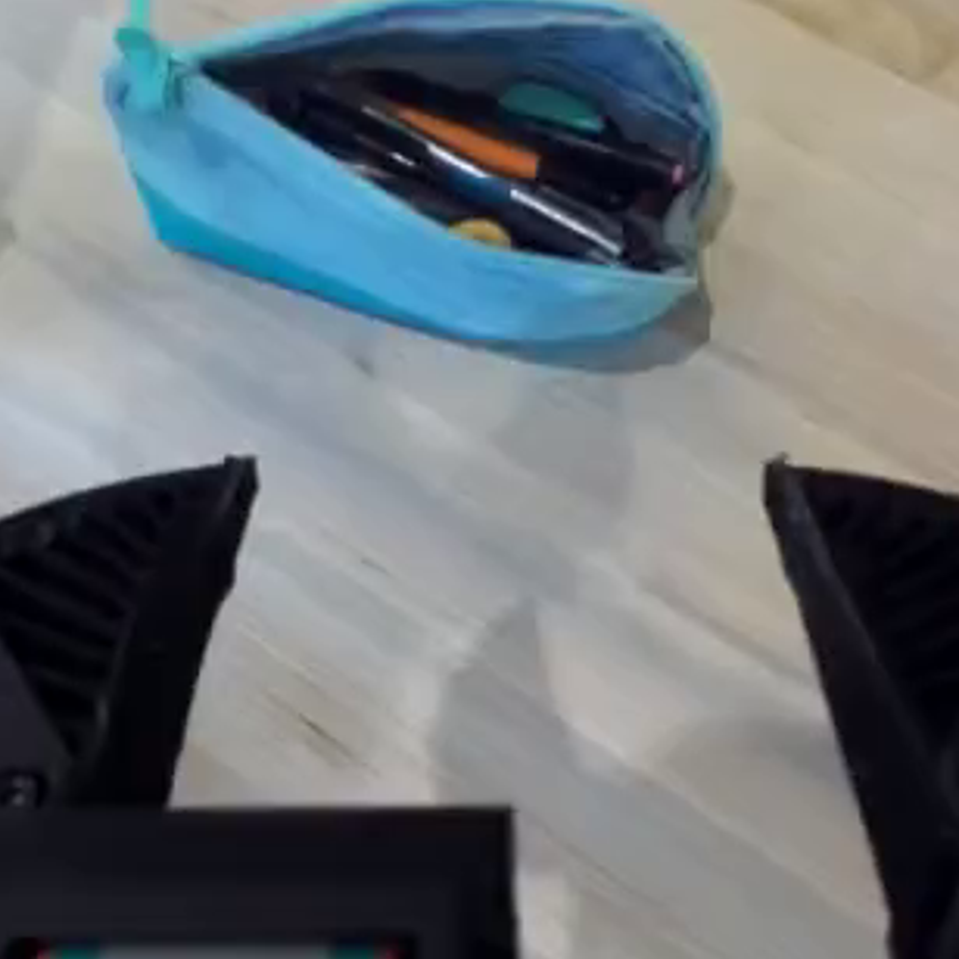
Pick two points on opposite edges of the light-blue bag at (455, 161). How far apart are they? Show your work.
Real span: about 22.2 cm
Edges: (115, 124), (706, 189)
Span in the image = sqrt((706 - 115)^2 + (189 - 124)^2) = 595 px
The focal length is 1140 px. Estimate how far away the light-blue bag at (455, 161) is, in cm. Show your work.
Distance = focal length * real span / span in the image = 1140 * 22.2 / 595 = 42.5 cm
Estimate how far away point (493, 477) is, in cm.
43.9
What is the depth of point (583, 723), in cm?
41.5
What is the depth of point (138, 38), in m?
0.38
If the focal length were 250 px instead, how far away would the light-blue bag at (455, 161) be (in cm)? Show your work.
Distance = focal length * real span / span in the image = 250 * 22.2 / 595 = 9.3 cm
